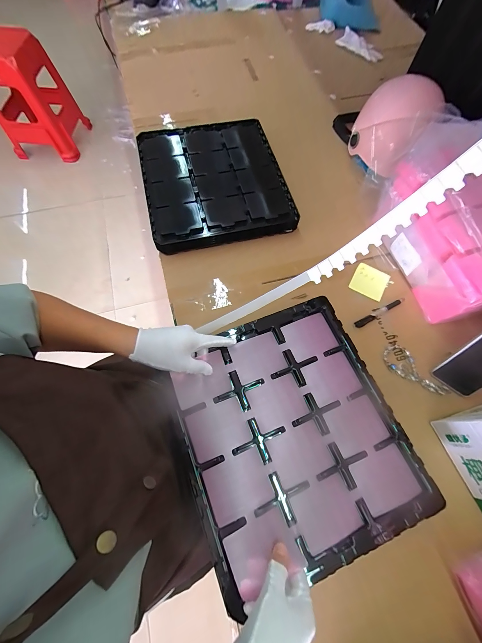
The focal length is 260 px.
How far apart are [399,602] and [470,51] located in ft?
3.99

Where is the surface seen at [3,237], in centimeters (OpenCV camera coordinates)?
(-138.1, -48.5, 149.0)

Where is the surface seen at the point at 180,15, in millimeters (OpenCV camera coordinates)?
(-221, -1127, 945)

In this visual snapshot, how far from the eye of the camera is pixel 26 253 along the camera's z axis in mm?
1510

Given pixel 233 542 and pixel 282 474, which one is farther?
pixel 282 474

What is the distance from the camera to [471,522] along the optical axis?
0.42 meters

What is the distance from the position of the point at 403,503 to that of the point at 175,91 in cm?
115.7

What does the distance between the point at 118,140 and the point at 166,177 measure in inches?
57.57

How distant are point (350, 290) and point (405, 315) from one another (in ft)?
0.41

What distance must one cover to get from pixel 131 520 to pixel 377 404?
0.38 m

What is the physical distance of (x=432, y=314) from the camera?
1.783 ft

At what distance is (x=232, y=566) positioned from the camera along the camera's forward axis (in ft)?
1.05

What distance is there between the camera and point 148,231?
1535 mm

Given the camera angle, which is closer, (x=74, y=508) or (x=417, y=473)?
(x=74, y=508)

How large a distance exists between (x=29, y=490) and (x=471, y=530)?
24.27 inches

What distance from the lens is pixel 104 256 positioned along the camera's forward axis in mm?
1513

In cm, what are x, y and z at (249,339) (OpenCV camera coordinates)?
(1.5, 3.3, 46.8)

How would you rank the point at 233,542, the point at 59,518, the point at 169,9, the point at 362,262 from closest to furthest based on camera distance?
1. the point at 59,518
2. the point at 233,542
3. the point at 362,262
4. the point at 169,9

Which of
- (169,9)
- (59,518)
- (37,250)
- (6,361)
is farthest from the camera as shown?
(37,250)

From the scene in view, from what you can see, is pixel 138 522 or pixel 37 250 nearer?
pixel 138 522

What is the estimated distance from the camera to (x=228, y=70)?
856mm

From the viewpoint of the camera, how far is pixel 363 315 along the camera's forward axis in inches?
22.22

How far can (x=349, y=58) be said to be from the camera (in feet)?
2.95
